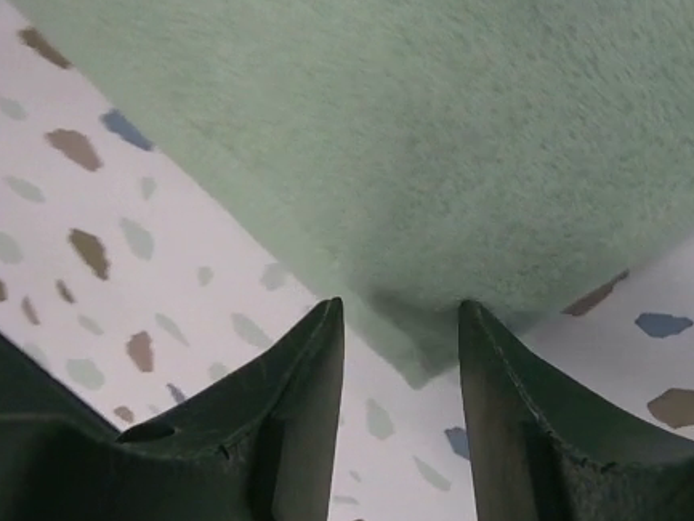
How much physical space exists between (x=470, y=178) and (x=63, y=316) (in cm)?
17.7

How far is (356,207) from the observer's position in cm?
15.7

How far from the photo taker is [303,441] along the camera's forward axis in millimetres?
93

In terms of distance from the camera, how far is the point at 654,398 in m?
0.147

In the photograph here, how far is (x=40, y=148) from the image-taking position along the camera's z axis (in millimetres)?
206

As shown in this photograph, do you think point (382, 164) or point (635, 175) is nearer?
point (635, 175)

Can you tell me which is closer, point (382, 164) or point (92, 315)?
point (382, 164)

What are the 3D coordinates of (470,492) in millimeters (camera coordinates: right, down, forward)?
(38, 72, 193)

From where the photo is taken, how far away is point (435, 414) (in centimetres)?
18.4

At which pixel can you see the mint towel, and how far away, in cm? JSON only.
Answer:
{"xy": [473, 55], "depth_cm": 12.6}

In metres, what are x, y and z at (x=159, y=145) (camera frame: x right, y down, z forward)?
(-0.052, -0.032, 0.181)

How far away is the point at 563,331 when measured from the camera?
0.491 feet

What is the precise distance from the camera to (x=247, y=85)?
0.509 ft

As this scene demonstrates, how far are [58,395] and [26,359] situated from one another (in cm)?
2.0

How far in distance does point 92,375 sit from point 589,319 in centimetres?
19.7

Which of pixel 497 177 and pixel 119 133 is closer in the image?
pixel 497 177

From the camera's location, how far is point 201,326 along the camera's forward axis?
21.3 centimetres
